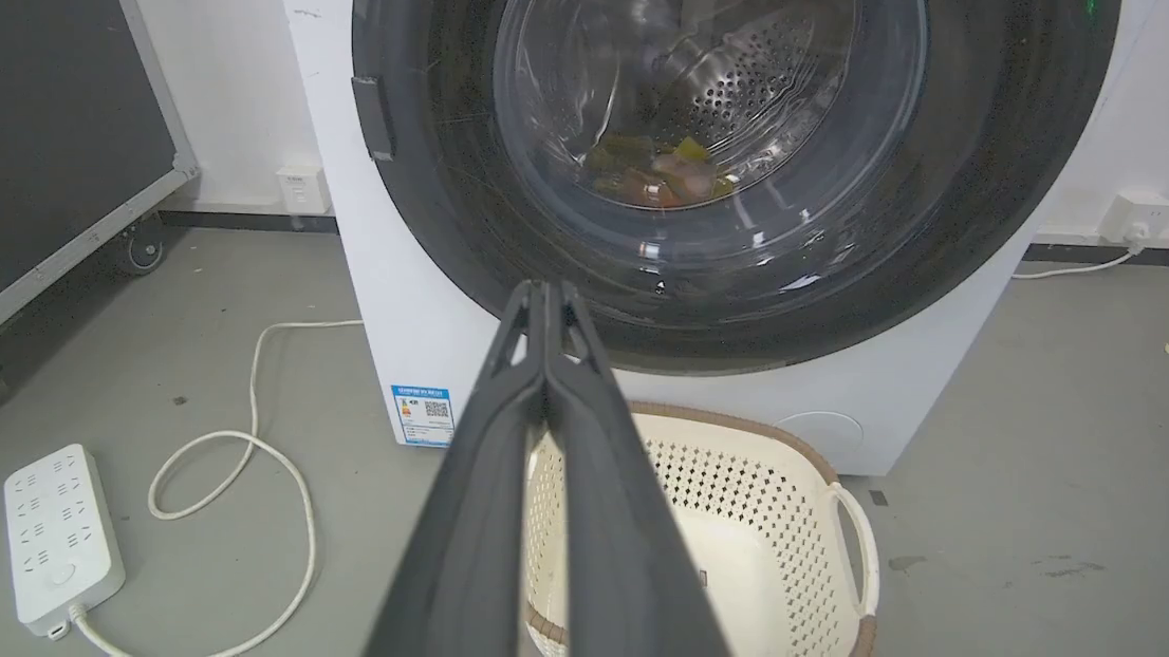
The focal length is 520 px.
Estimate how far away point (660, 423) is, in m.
0.565
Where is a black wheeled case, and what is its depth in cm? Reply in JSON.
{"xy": [7, 109], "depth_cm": 71.5}
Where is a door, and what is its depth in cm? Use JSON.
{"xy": [429, 172], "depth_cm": 40.8}
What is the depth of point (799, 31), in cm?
38.1
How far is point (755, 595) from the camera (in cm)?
53.5
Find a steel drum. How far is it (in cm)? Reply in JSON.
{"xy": [736, 87], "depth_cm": 41.3}
